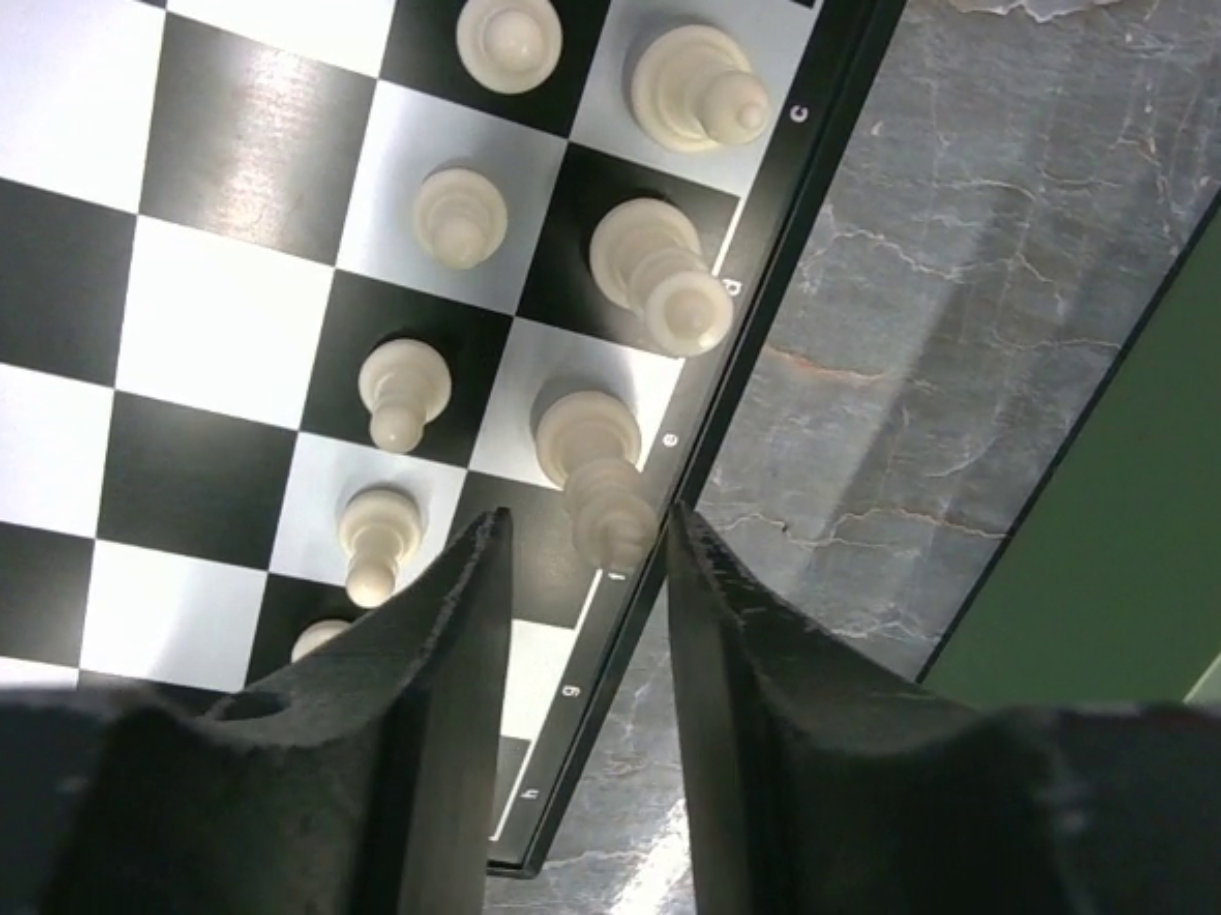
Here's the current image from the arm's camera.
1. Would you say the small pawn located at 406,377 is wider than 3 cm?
No
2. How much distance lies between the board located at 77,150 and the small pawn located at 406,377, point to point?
Roughly 6 cm in a straight line.
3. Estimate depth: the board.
That's 14 cm.
